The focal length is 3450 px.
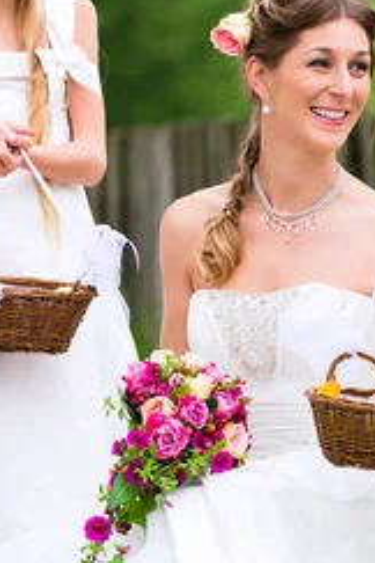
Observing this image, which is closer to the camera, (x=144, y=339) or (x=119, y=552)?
(x=119, y=552)

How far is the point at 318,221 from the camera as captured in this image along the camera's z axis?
9.31 metres

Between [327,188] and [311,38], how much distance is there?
430mm

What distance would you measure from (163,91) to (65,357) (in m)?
33.5

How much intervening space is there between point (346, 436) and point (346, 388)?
1.04 ft

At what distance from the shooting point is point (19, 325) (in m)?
8.72

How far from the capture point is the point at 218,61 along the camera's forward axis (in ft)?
143

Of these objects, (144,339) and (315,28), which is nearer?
(315,28)

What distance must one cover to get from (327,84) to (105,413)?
1.09 metres

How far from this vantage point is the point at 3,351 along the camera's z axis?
8.88m

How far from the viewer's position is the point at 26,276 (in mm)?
9207

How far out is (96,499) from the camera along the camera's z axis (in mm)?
9371

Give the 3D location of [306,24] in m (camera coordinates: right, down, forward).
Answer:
(0.32, -0.69, 9.23)

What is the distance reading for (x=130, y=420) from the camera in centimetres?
873

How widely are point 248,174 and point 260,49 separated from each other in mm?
389

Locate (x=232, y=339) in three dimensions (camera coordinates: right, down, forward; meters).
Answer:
(0.12, 0.15, 9.17)

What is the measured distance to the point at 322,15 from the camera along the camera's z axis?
9.22 m

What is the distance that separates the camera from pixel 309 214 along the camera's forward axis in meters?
9.34

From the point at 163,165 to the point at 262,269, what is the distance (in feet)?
38.3

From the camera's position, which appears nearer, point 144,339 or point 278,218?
point 278,218

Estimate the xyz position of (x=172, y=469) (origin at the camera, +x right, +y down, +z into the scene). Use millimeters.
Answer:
(-37, 465, 8576)
